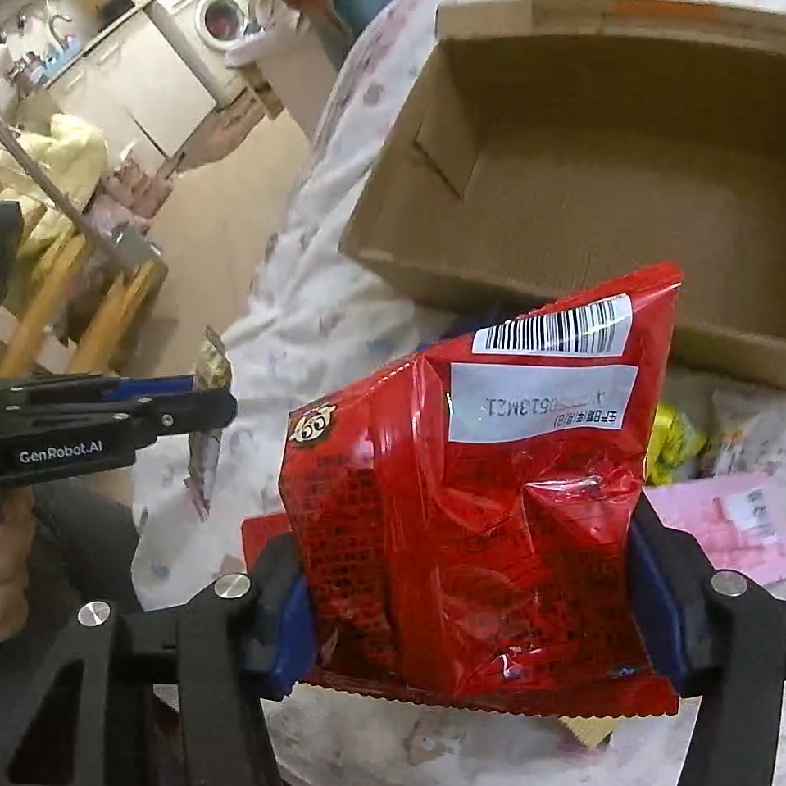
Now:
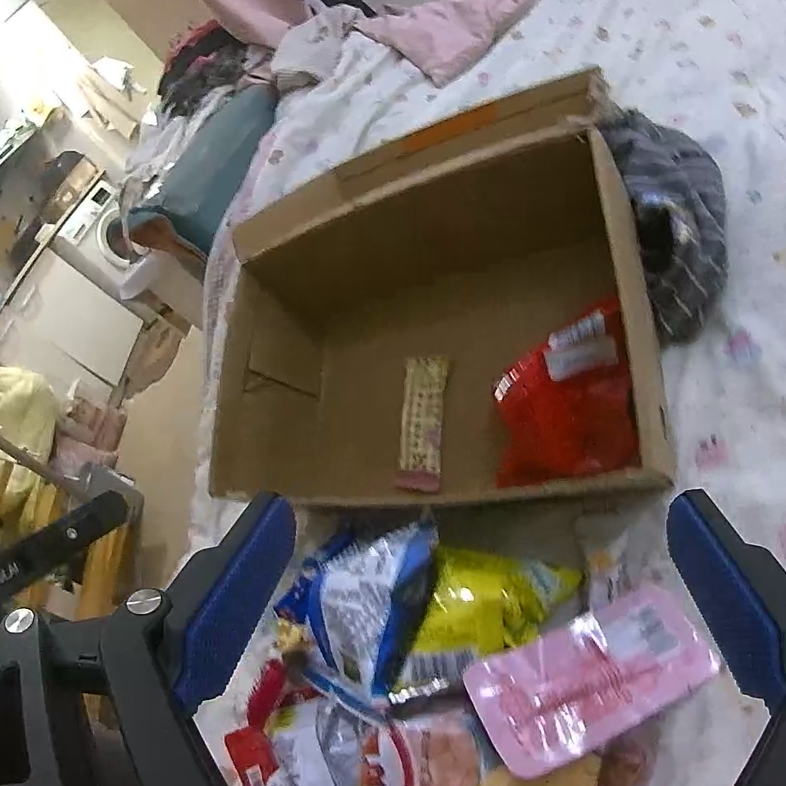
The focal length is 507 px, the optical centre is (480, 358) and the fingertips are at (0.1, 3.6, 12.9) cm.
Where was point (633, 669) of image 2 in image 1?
[747, 541]
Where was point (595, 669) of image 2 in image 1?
[719, 529]
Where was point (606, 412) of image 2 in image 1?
[767, 303]
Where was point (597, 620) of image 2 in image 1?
[719, 487]
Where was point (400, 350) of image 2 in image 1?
[562, 179]
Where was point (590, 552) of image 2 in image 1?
[726, 422]
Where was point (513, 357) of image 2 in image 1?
[680, 225]
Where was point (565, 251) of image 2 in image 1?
[750, 156]
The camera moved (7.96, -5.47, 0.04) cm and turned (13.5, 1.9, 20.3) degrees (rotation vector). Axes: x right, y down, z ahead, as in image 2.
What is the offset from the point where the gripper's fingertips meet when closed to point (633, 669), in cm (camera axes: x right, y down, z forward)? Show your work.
Match in image 1: (747, 541)
Lens distortion: too large to triangulate
Depth ≈ 18.7 cm
Right of the camera ≈ 6.8 cm
Down from the camera ≈ 13.8 cm
From the fingertips = (right, down, depth) - fingertips = (6.8, 13.8, 18.7) - (0.1, 3.6, 12.9) = (6.7, 10.2, 5.8) cm
Between the fingers? no
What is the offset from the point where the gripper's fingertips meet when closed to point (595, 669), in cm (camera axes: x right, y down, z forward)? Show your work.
Match in image 1: (719, 529)
Lens distortion: too large to triangulate
Depth ≈ 18.8 cm
Right of the camera ≈ 5.1 cm
Down from the camera ≈ 13.7 cm
From the fingertips = (right, down, depth) - fingertips = (5.1, 13.7, 18.8) - (0.1, 3.6, 12.9) = (5.0, 10.1, 5.9) cm
Between the fingers? no
